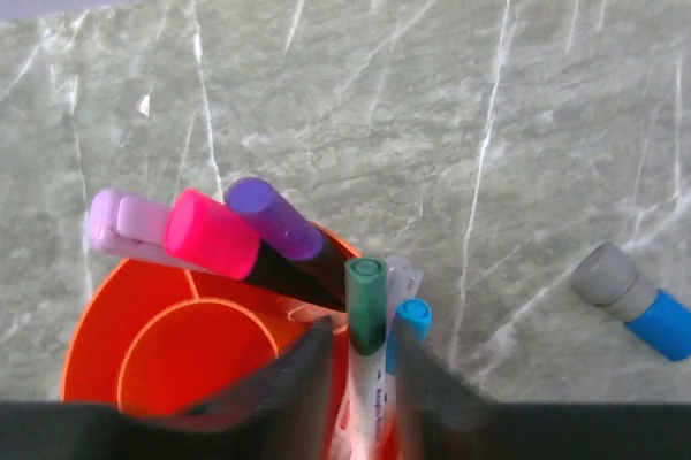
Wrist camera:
1. How far is the blue cap at (666, 327) laterally from where the fingertips are, in millimetres? Just the number. Count right as positive.
153
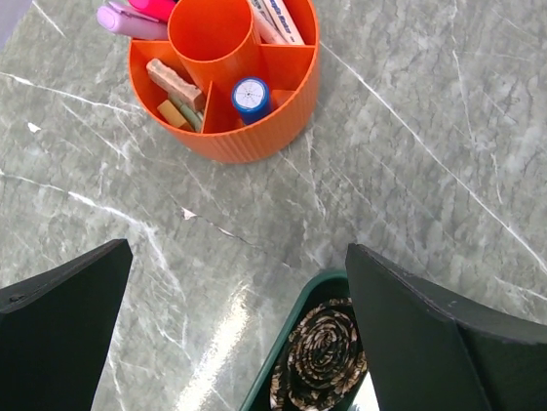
2. How far is the pink marker at (118, 18) laterally from where the fingertips are, in millimetres? Just the number. Count right as positive.
-90
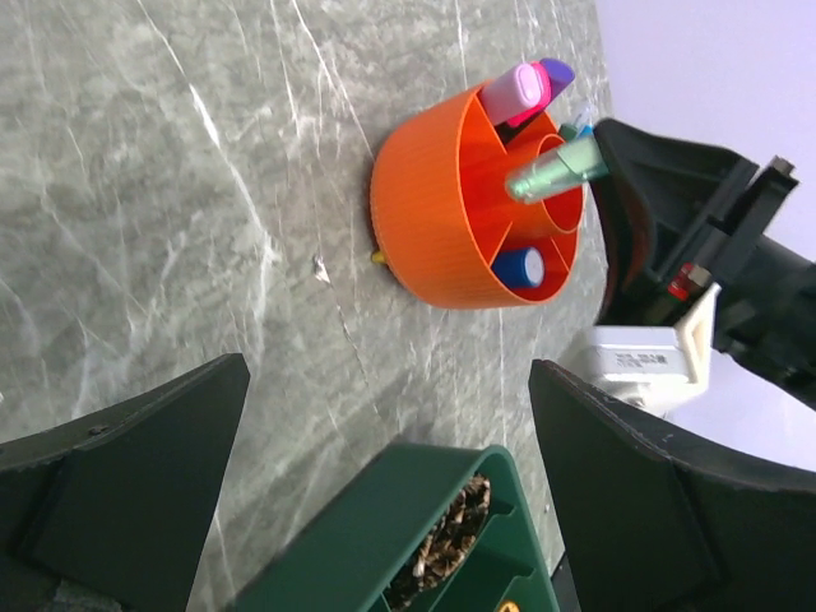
3. How far is the orange pot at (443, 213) laterally from where the fingertips are, in millimetres? Just the number. Count right as positive.
25
